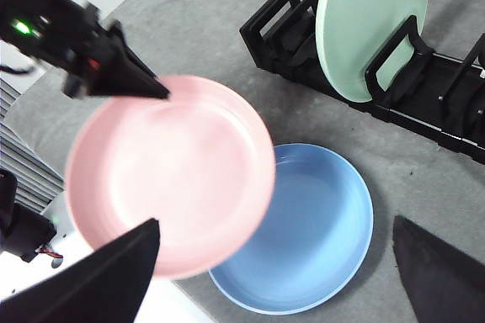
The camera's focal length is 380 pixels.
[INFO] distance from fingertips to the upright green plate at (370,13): 392 mm.
